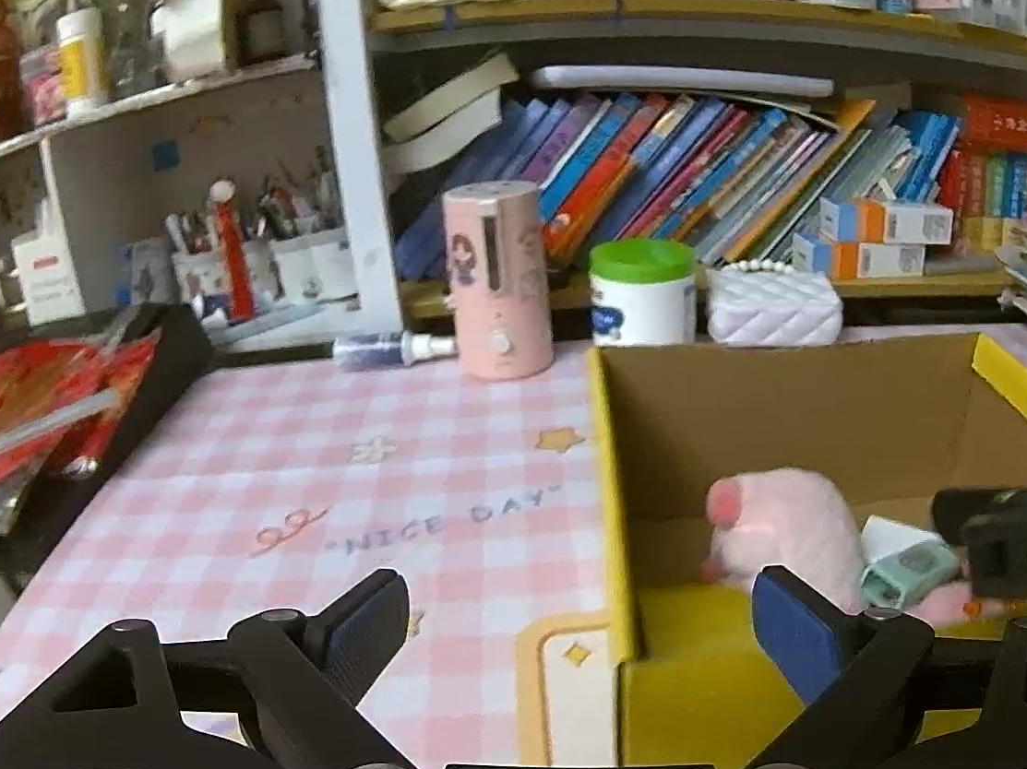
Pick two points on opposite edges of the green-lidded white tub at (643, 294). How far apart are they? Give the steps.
Physical span ≈ 9.3 cm
Edge pixels: (591, 292), (697, 292)
Span in pixels = 697 − 591 = 106 px
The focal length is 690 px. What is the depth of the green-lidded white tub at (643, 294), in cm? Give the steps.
Depth = focal length × physical span / span in pixels = 690 × 9.3 / 106 = 60.5 cm
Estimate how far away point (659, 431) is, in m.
0.395
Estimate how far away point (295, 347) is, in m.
0.743
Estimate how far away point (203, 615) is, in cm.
36.2
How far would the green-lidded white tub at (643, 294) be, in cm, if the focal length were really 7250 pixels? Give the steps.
Depth = focal length × physical span / span in pixels = 7250 × 9.3 / 106 = 636.1 cm
